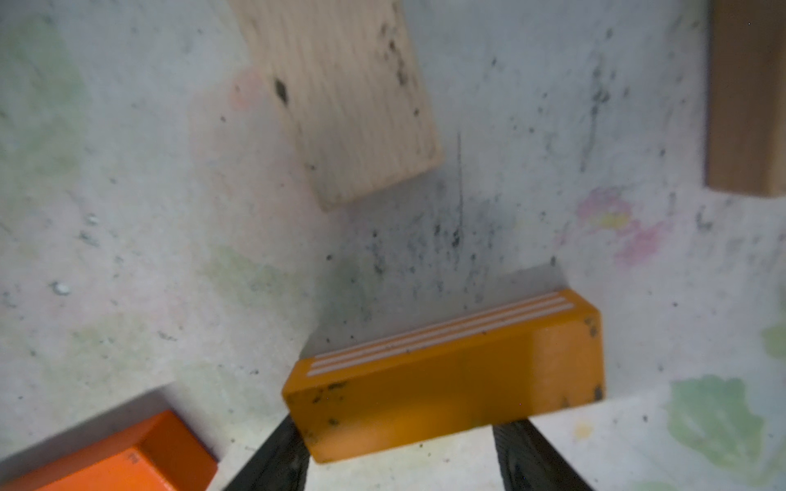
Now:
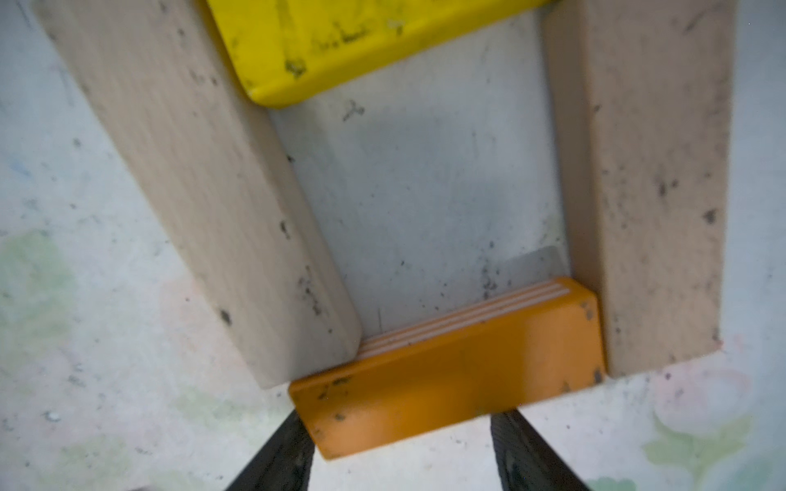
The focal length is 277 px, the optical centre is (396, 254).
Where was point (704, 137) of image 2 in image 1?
out of view
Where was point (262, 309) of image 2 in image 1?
[329, 79]
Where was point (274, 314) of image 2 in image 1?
[344, 87]
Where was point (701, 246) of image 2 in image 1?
out of view
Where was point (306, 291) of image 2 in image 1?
[390, 45]
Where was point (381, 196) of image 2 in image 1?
out of view
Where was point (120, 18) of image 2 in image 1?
out of view
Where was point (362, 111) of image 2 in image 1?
out of view
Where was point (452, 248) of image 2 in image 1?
[563, 34]
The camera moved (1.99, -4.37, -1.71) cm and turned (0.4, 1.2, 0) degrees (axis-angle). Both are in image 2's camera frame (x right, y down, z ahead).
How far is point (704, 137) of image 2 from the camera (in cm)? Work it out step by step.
Match in image 1: out of view, so can't triangulate
Estimated depth ≈ 6.0 cm
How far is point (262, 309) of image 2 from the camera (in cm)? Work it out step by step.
Match in image 1: (329, 79)
Lens distortion: small, but non-square pixels can throw off triangulation
Estimated depth ≈ 6.9 cm
